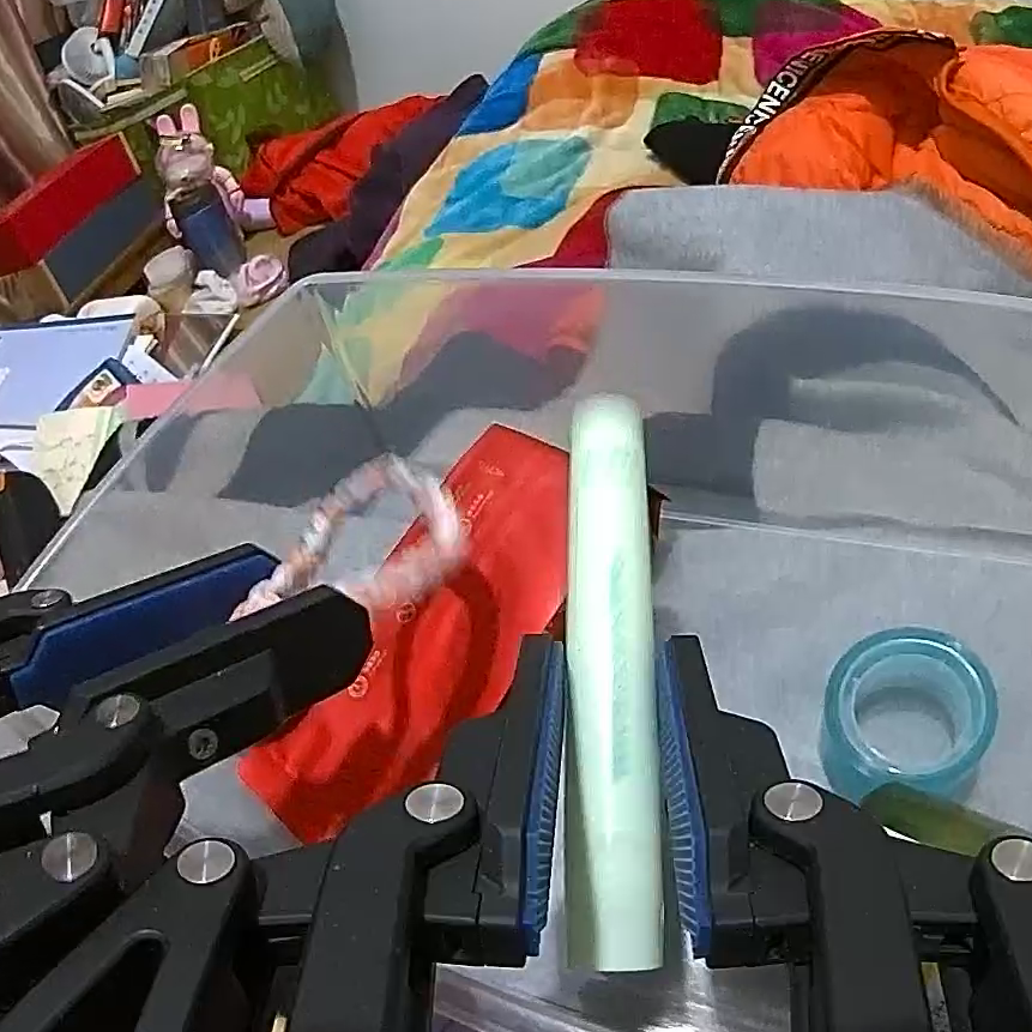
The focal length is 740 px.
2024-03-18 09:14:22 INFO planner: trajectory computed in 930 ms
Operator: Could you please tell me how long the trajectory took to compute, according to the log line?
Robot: 930 ms
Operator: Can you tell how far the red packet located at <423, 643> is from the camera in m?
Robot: 0.180
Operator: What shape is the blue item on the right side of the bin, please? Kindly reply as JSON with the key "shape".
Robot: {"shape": "ring"}
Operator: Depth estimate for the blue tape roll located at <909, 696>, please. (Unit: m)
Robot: 0.145
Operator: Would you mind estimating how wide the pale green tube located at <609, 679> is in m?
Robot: 0.014
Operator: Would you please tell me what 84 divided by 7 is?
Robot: It is 12
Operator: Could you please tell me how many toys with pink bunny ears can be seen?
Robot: Just one
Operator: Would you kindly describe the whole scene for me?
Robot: A black gripper with blue pads reaches into a clear plastic bin holding several small household items. Behind the bin are a colourful bedspread with an orange garment on it and, to the left, a cluttered surface with papers and a toy.
